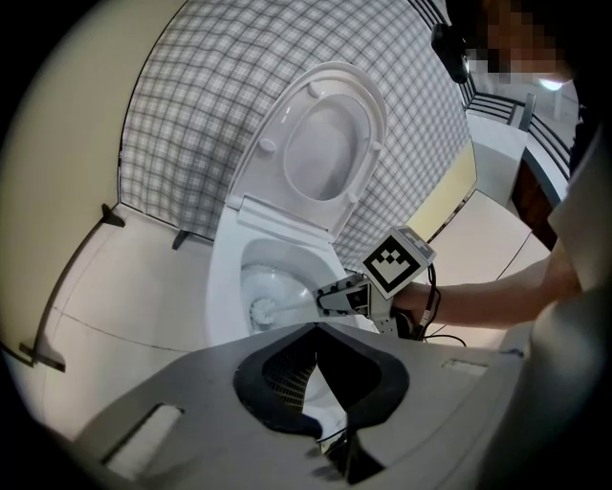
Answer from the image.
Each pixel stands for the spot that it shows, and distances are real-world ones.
The estimated distance from the point at (290, 189) to the point at (354, 137) is 28.6 centimeters.
Between the point at (207, 330) and the point at (354, 137), the object deeper in the scene is the point at (354, 137).
From the point at (391, 264) to the point at (266, 212) it is 32.0 centimeters.
The distance between the lens and the point at (290, 189) is 36.5 centimeters.
The point at (337, 339) lies at roughly 7.7 centimeters from the camera.
